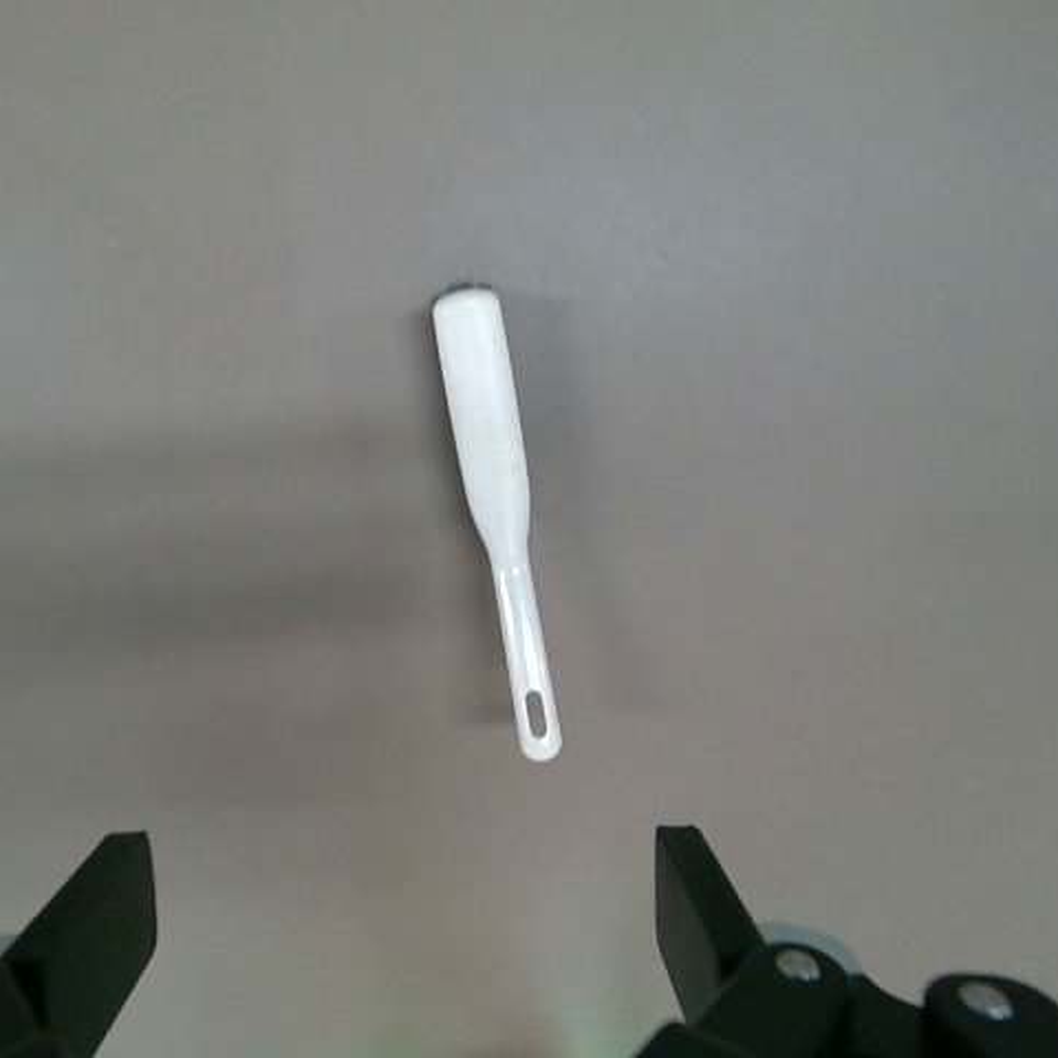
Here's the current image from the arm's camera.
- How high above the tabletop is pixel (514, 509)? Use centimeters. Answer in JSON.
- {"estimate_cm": 4.6}
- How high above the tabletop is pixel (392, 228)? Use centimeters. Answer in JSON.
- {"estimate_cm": 0.0}
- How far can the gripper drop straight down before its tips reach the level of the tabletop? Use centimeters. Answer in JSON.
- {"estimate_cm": 39.5}
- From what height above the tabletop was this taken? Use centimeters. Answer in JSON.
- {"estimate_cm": 53.9}
